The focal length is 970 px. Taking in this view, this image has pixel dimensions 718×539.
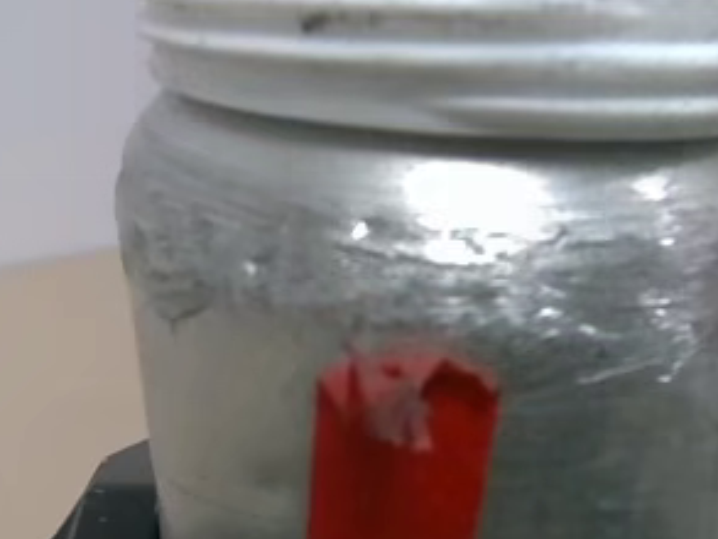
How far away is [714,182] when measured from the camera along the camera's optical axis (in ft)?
0.196

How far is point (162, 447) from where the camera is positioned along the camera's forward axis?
0.062m

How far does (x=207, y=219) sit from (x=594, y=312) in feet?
0.076

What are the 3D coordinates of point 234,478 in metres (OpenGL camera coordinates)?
(-0.008, -0.013, -0.058)

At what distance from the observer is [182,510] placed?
0.061m

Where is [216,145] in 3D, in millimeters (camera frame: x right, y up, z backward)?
(-9, 7, -60)

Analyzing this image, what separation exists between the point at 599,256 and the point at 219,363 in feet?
0.075

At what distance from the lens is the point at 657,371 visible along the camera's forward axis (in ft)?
0.183

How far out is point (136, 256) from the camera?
0.204ft

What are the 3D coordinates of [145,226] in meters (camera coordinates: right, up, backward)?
(-0.014, 0.003, -0.061)

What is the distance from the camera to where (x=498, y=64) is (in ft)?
0.181

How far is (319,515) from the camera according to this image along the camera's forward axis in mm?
55

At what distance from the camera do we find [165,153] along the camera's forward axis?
62 millimetres

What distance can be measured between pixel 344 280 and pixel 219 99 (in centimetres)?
1.4

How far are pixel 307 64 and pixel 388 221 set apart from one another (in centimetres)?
1.0

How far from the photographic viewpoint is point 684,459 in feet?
0.189
